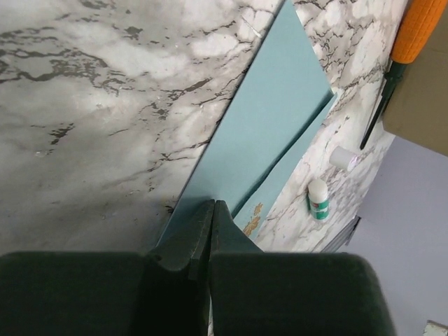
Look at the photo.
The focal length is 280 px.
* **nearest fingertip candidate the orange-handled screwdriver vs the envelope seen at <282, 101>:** The envelope.
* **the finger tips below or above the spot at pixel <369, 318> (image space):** Above.
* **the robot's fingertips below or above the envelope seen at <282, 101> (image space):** Below.
